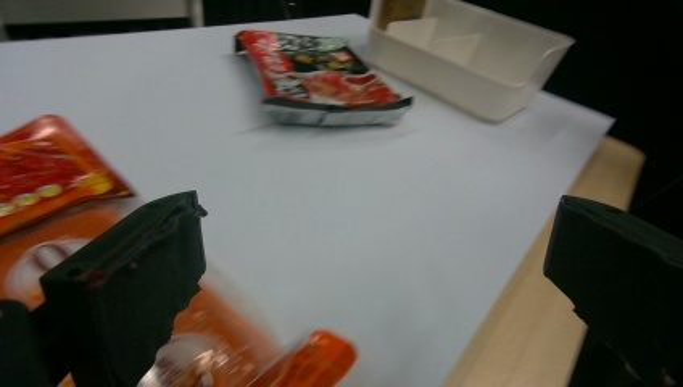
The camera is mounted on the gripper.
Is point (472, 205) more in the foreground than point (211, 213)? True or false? false
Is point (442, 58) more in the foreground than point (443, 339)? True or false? false
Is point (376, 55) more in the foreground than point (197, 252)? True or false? false
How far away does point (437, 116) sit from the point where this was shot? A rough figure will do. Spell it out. sixteen inches
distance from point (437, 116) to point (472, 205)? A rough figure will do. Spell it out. six inches
